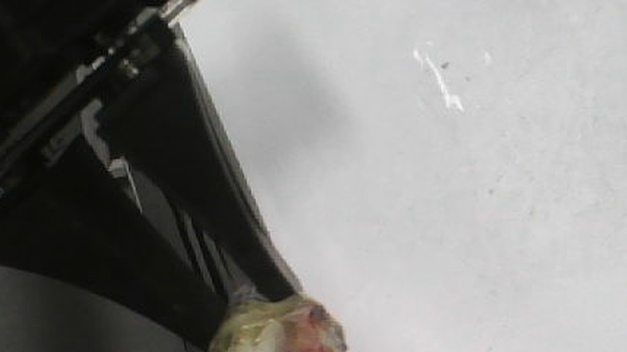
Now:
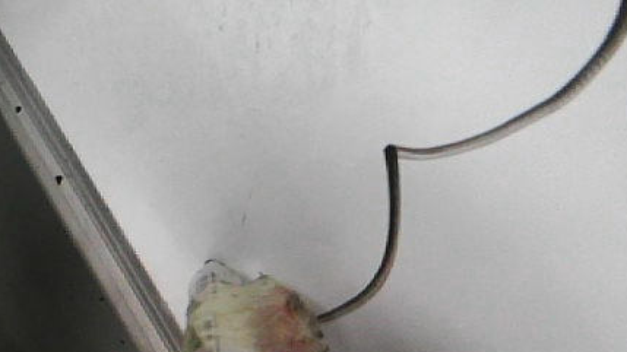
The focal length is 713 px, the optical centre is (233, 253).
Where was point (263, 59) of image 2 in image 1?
[535, 227]
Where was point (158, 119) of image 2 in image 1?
[395, 258]
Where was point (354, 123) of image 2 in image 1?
out of view
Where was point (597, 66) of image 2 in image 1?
out of view
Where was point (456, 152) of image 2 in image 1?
out of view
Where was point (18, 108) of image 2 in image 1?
hidden
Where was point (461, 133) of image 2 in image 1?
out of view
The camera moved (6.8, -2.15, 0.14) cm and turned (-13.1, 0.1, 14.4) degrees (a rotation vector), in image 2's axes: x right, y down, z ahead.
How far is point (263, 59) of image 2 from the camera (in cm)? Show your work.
In image 1: (535, 227)
Lens distortion: small
With the camera's turn undone = (535, 227) rotated by (13.1, -0.1, -14.4) degrees = (510, -18)
Disparity in x = 510 - 263 = 247 px
Pixels from centre = 510 - 233 = 277 px
Depth = (focal length * move right - pixels from centre * move ahead) / disparity = (713 * 6.8 - 277 * 0.14) / 247 = (4848.4 - 38.78) / 247 = 4809.62 / 247 = 19.5 cm
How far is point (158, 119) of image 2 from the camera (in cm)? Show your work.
In image 1: (395, 258)
Lens distortion: small
With the camera's turn undone = (395, 258) rotated by (13.1, -0.1, -14.4) degrees = (374, 52)
Disparity in x = 374 - 158 = 216 px
Pixels from centre = 374 - 233 = 141 px
Depth = (focal length * move right - pixels from centre * move ahead) / disparity = (713 * 6.8 - 141 * 0.14) / 216 = (4848.4 - 19.74) / 216 = 4828.66 / 216 = 22.4 cm
